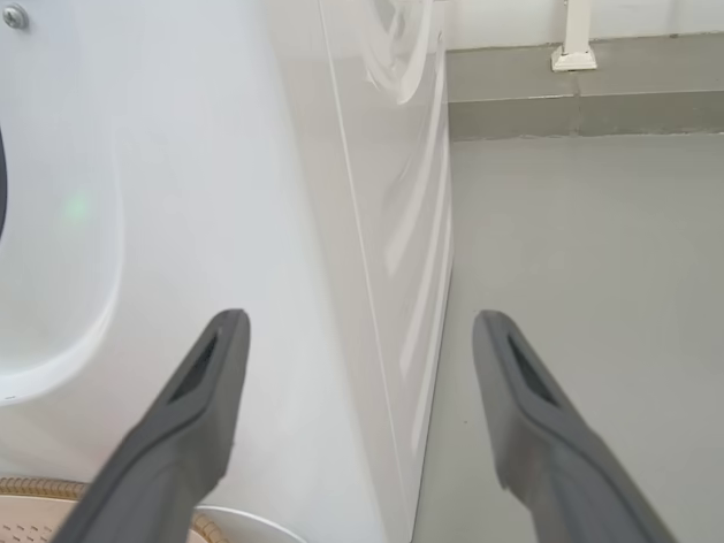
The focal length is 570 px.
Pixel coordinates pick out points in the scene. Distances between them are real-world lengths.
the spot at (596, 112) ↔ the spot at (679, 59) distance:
18.3cm
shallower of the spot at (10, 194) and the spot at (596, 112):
the spot at (10, 194)
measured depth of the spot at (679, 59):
88.3cm
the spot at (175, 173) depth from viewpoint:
18.5cm
